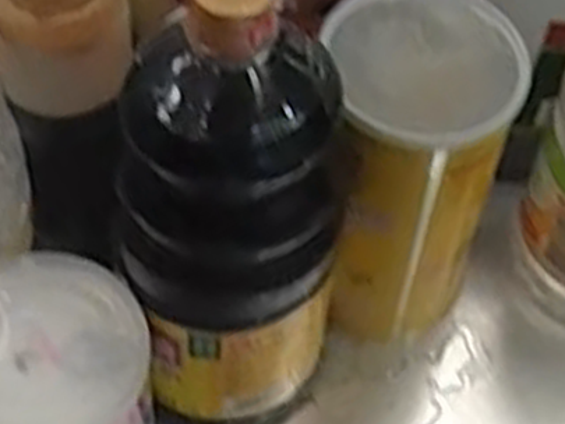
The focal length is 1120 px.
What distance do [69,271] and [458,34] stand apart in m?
0.218

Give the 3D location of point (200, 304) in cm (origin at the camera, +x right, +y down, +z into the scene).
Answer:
(-3.7, 4.2, 51.9)

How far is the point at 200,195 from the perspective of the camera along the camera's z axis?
1.531ft

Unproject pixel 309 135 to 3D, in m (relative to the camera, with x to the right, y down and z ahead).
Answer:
(0.011, -0.031, 0.449)

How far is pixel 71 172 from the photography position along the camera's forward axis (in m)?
0.626

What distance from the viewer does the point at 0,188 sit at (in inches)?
22.25

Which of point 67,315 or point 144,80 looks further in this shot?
point 67,315

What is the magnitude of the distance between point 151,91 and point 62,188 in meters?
0.206

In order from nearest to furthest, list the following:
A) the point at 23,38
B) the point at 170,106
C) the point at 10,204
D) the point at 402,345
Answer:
1. the point at 170,106
2. the point at 23,38
3. the point at 10,204
4. the point at 402,345

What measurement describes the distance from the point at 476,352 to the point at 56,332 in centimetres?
26.7

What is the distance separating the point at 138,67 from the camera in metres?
0.459

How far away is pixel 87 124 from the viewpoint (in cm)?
60.4

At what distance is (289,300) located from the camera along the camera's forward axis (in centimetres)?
52.8

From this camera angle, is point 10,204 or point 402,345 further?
point 402,345

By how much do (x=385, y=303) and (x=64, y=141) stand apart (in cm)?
20.0

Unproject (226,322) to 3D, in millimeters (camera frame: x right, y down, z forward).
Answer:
(-26, 51, 529)

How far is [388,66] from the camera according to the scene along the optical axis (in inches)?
21.06

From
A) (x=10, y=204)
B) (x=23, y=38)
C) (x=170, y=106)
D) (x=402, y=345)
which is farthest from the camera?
(x=402, y=345)

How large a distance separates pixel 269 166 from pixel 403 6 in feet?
0.461

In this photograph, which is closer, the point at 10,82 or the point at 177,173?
the point at 177,173

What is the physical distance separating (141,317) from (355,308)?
0.150m

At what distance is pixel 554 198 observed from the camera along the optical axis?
62.8cm

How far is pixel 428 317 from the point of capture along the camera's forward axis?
0.662 meters
